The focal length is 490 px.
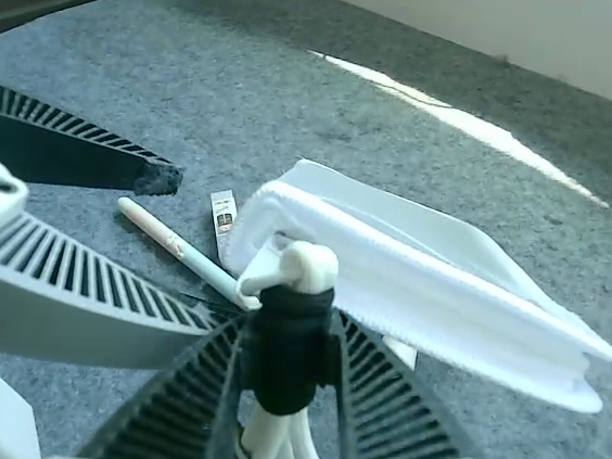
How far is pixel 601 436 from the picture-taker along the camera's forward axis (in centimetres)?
24.3

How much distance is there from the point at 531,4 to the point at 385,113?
0.18m

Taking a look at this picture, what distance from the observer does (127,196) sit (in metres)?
0.38

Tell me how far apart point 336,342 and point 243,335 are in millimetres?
22

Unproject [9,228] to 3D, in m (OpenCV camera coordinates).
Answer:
(-0.067, 0.000, 0.113)

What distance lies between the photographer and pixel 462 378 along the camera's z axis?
10.53 inches

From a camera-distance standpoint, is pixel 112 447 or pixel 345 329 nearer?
pixel 112 447

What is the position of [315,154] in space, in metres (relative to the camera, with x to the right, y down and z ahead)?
(0.008, -0.063, 0.413)

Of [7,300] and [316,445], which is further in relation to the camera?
[316,445]

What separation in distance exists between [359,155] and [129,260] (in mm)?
199

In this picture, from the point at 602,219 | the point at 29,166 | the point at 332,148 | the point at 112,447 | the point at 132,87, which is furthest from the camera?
the point at 132,87

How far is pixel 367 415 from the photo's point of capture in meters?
0.09

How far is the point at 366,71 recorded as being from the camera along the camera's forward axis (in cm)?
50.5

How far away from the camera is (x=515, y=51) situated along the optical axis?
498mm

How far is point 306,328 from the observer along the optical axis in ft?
0.39

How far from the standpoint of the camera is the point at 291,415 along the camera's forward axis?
0.13m

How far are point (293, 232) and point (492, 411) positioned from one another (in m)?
0.17

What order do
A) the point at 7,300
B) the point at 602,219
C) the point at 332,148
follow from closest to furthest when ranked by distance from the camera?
1. the point at 7,300
2. the point at 602,219
3. the point at 332,148

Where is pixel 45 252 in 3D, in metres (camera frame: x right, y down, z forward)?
(-0.060, 0.005, 0.114)

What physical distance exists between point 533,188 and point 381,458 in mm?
343

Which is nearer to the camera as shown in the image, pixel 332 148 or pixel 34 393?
pixel 34 393

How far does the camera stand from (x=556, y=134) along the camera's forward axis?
1.380ft

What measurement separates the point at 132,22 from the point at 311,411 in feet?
1.75
